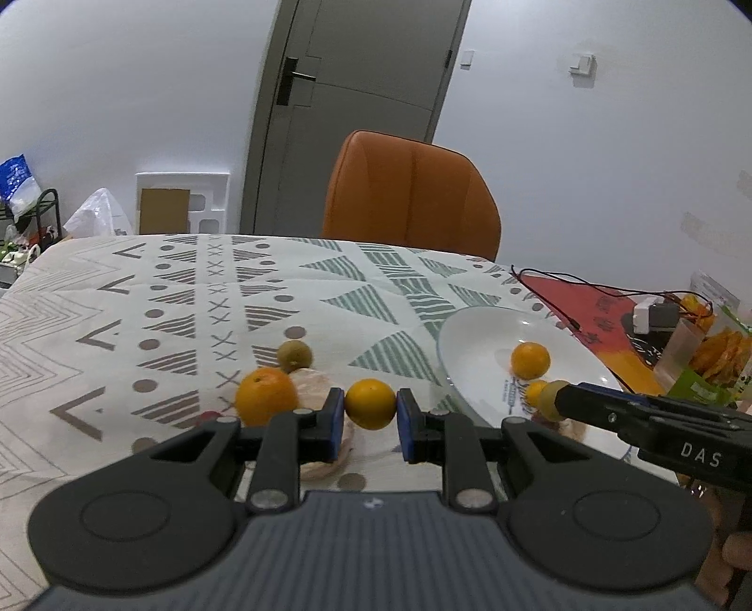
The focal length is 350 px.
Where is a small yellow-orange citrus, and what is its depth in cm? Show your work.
Position in the image: (371, 403)
Opposite edges: (370, 378), (370, 430)
Span in the image = 430 - 378 = 52 px
True span ≈ 2.2 cm
Distance = focal length · true span / span in the image = 350 · 2.2 / 52 = 14.8 cm
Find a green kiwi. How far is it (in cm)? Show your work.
Position in the image: (293, 355)
Opposite edges: (276, 361), (311, 350)
Span in the image = √((311 - 276)² + (361 - 350)²) = 37 px
True span ≈ 2.8 cm
Distance = focal length · true span / span in the image = 350 · 2.8 / 37 = 26.5 cm
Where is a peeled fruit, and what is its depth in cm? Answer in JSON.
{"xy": [311, 381], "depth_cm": 24.4}
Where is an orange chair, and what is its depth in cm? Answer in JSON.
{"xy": [411, 192], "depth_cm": 79.6}
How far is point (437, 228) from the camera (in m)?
0.841
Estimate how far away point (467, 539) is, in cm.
4.8
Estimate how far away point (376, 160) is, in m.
0.702
